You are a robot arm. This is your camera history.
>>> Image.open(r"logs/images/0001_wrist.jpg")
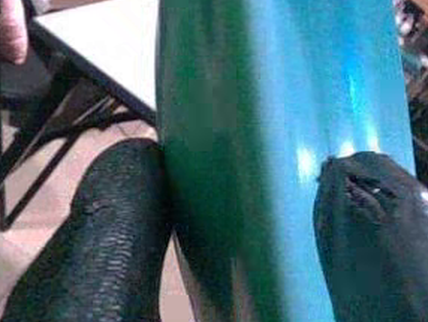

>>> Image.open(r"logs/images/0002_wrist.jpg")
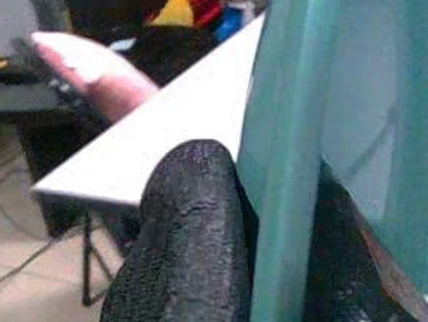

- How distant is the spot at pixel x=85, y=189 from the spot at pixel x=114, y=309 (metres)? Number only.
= 0.457
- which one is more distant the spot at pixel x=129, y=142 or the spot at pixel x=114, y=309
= spot at pixel x=129, y=142
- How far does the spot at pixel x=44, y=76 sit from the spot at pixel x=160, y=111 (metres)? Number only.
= 0.320
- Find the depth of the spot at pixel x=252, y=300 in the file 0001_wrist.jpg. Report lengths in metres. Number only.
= 0.073
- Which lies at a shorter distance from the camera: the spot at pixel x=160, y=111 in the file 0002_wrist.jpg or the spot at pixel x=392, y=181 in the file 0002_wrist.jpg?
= spot at pixel x=392, y=181 in the file 0002_wrist.jpg
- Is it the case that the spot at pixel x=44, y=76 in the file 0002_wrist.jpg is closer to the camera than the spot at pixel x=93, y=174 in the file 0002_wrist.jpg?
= No
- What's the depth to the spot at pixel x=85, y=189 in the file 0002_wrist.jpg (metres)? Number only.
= 0.513
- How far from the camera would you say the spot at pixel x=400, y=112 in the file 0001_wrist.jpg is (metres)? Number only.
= 0.222
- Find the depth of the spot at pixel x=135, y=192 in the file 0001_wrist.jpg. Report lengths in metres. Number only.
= 0.080
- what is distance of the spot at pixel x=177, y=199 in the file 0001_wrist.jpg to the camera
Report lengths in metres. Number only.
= 0.087
